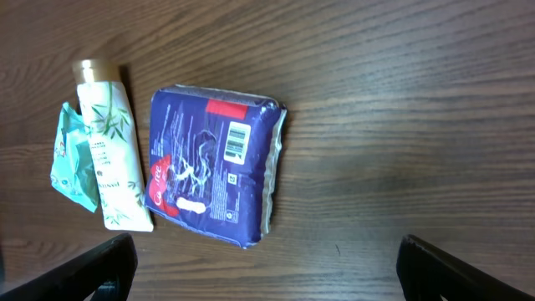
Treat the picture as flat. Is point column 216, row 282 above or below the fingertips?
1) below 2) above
1

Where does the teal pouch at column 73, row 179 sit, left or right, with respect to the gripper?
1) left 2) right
1

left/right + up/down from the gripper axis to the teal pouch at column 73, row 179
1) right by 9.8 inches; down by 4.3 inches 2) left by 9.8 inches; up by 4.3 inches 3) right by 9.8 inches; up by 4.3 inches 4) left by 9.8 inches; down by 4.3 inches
4

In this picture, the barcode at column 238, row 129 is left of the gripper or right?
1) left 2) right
1

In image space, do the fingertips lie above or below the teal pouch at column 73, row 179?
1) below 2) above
1

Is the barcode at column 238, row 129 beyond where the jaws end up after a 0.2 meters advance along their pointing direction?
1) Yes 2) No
2

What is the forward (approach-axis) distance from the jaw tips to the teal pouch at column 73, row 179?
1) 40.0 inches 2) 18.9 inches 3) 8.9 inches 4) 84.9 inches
3

